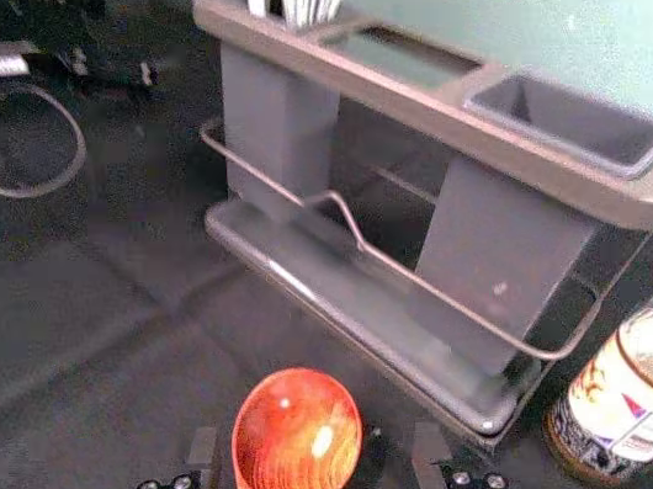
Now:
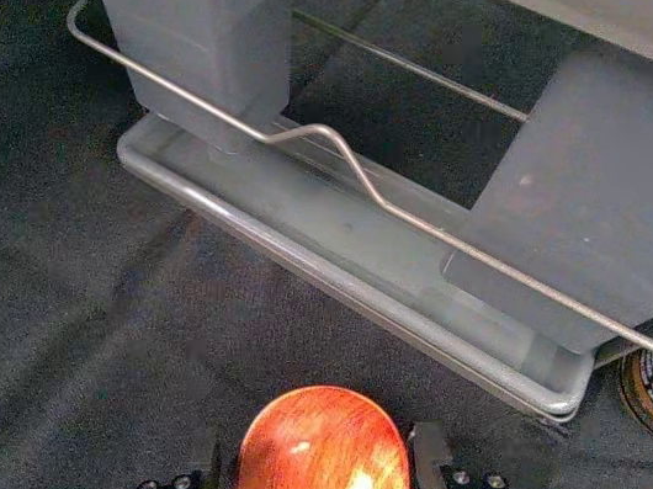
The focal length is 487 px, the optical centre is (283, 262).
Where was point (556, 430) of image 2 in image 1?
[483, 451]
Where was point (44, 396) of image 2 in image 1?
[118, 359]
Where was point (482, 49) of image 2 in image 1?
hidden
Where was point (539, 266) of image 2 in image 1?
[458, 297]
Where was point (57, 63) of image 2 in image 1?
[179, 164]
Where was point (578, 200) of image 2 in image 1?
[469, 244]
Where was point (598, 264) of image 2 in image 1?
[487, 291]
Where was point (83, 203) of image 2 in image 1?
[174, 248]
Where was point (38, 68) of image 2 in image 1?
[166, 165]
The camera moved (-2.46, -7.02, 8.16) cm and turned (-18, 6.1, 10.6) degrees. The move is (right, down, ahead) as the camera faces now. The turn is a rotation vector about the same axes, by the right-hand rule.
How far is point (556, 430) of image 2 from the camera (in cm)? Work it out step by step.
In image 1: (483, 451)
Lens distortion: small
Corrected for the turn = (483, 451) rotated by (18, -6.1, -10.6) degrees = (430, 255)
Disparity in y = 255 - 430 = -175 px
Pixels from centre = 255 - 262 = -7 px
Depth = (focal length × move down - pixels from centre × move ahead) / disparity = (487 × (-7.02) - (-7) × 8.16) / (-175) = (-3418.74 - (-57.12)) / (-175) = -3361.62 / (-175) = 19.2 cm
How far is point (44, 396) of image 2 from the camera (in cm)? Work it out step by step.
In image 1: (118, 359)
Lens distortion: small
Corrected for the turn = (118, 359) rotated by (18, -6.1, -10.6) degrees = (69, 240)
Disparity in y = 240 - 396 = -156 px
Pixels from centre = 240 - 262 = -22 px
Depth = (focal length × move down - pixels from centre × move ahead) / disparity = (487 × (-7.02) - (-22) × 8.16) / (-156) = (-3418.74 - (-179.52)) / (-156) = -3239.22 / (-156) = 20.8 cm
